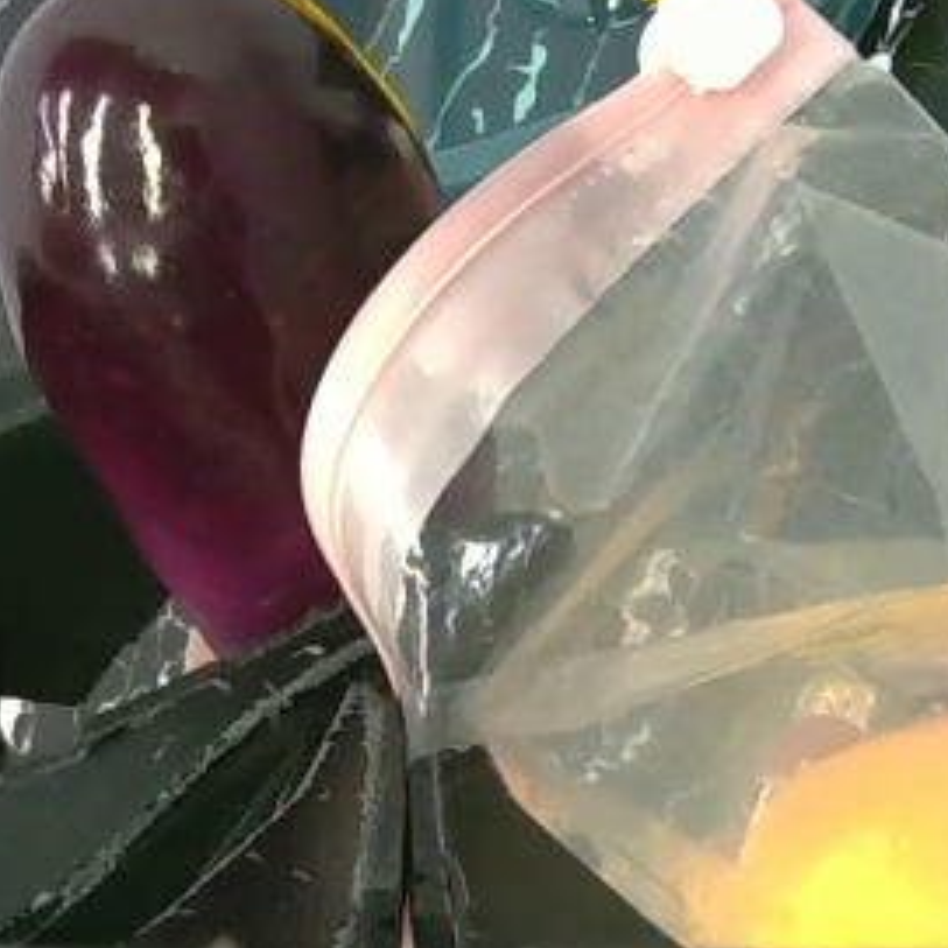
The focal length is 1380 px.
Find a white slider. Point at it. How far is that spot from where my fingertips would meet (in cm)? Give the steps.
Where the fingertips would meet: at (406, 715), depth ≈ 14.9 cm
White slider: at (715, 22), depth ≈ 15.7 cm
Ahead = object depth − fingertip depth = 15.7 − 14.9 = 0.8 cm
Right of the fingertips ≈ 3.5 cm
Down from the fingertips ≈ -7.8 cm
Distance = √(ahead² + right² + down²) = √(0.8² + 3.5² + (-7.8)²) = 8.6 cm
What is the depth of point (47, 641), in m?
0.198
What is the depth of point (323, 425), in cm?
13.0
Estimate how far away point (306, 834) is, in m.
0.100
